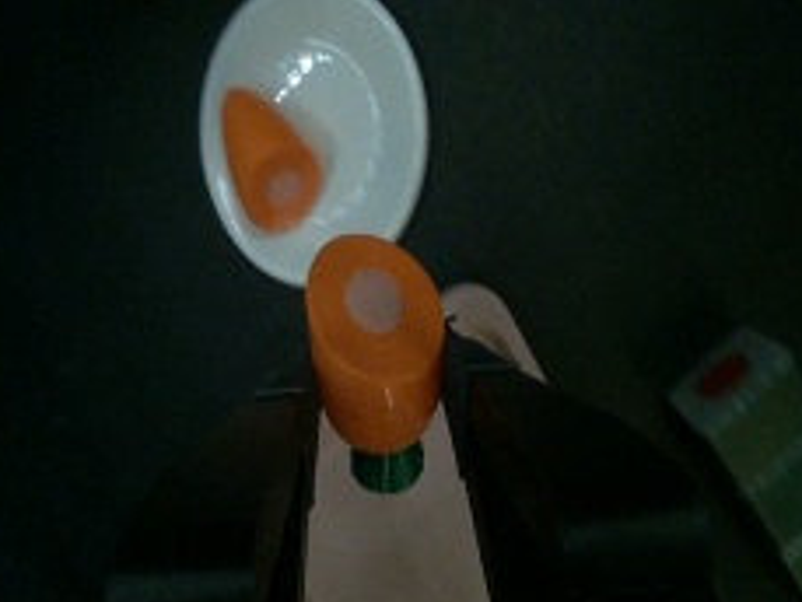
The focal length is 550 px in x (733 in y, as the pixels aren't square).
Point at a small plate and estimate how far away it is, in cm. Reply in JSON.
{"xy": [369, 47], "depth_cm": 26.2}
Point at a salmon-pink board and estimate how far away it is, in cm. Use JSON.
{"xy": [408, 582], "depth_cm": 28.7}
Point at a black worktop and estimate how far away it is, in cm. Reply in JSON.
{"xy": [618, 145], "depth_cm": 25.7}
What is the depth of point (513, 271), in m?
0.270
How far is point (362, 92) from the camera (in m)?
0.268
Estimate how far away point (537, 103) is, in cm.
26.1
